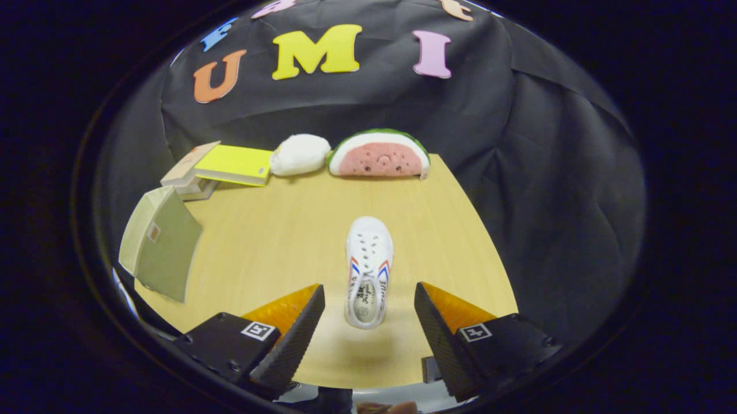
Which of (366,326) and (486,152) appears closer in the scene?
(366,326)

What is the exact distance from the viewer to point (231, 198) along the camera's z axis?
44.5 cm

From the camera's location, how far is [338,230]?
366 mm

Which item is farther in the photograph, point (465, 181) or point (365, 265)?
point (465, 181)

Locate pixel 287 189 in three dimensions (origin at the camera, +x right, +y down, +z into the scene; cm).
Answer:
(-24.0, -7.0, 47.5)

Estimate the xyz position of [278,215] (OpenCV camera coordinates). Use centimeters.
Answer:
(-22.4, 1.3, 39.6)

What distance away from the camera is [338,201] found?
43.8cm

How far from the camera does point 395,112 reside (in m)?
0.633

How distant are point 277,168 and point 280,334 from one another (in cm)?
49.9

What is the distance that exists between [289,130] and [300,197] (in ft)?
1.384

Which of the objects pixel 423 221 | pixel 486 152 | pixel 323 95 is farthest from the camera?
pixel 486 152

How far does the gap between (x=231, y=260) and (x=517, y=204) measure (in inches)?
37.60

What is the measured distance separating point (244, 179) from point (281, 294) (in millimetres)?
400

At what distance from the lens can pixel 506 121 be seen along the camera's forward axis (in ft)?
1.975

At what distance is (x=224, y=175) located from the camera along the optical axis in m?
0.406

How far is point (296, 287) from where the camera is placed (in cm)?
26.3

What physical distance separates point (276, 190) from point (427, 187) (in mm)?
420

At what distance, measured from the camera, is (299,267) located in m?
0.293

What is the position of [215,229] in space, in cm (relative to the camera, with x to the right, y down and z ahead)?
(-41.6, 5.4, 35.0)

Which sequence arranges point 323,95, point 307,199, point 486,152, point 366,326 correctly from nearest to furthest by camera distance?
point 366,326
point 307,199
point 323,95
point 486,152

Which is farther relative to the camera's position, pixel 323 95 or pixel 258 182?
pixel 323 95

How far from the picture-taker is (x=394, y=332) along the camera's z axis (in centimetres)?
20.7

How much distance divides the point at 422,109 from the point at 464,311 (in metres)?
0.775
